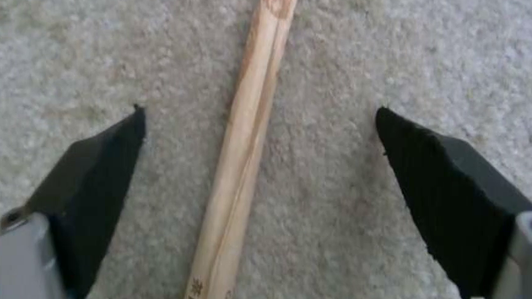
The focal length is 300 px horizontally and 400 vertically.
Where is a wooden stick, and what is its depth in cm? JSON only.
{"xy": [210, 290], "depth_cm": 10.1}
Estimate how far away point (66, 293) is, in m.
0.073
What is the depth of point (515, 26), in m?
0.136
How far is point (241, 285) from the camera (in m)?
0.113
